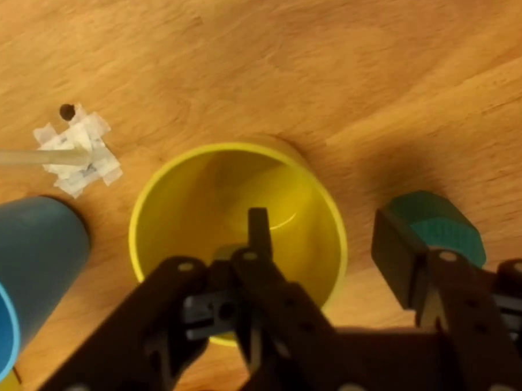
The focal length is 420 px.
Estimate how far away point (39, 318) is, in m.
0.192
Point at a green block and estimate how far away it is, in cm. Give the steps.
Pixel: (445, 230)
Edges: (406, 194), (484, 263)
Size in pixels = √((484 - 406)² + (263 - 194)²) = 104 px
True size ≈ 4.7 cm
Depth = focal length · true size / size in pixels = 420 · 4.7 / 104 = 19.0 cm
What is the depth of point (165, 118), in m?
0.225
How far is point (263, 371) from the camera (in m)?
0.086
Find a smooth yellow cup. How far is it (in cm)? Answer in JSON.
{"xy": [230, 177], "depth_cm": 22.7}
